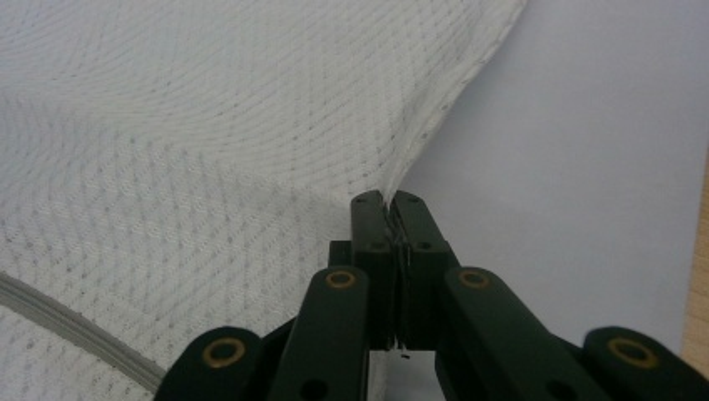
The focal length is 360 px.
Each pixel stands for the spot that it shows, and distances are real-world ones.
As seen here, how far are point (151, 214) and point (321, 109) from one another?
0.079 meters

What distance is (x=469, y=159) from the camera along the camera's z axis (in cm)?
14.8

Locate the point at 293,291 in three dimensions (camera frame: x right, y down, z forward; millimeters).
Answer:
(-19, 29, 115)

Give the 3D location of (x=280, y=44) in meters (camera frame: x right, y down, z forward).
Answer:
(-0.035, -0.074, 0.173)

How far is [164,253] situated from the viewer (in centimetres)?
13.0

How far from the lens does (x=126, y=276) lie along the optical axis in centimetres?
12.6

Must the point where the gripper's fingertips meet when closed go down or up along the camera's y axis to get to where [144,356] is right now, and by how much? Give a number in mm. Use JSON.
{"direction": "down", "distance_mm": 40}

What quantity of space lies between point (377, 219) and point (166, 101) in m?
0.130

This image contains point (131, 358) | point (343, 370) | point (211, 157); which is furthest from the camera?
point (211, 157)

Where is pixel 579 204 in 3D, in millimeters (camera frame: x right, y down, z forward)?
(88, 2, 140)

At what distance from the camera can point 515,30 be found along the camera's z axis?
0.541ft

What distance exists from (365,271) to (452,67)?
11.0cm

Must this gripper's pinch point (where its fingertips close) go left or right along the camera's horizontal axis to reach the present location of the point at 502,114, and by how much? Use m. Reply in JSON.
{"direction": "right", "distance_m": 0.053}

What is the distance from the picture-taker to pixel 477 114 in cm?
15.3

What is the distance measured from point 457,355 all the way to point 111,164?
0.497ft

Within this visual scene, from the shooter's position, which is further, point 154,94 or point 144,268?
point 154,94

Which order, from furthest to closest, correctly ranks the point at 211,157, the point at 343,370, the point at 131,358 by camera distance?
the point at 211,157
the point at 131,358
the point at 343,370

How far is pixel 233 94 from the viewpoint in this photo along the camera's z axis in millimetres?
164

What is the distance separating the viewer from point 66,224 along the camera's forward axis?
0.138 metres

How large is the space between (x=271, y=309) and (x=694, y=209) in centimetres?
16.1

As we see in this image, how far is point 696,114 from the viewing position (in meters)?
0.149

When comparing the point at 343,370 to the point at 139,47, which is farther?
the point at 139,47

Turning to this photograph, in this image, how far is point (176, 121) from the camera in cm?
16.1

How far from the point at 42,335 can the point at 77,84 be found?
120 millimetres

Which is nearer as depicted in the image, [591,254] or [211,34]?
[591,254]

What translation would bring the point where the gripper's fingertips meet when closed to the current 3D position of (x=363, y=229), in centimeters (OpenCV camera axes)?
(-0.7, 0.0, -2.8)

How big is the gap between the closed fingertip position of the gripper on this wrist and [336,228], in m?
0.017
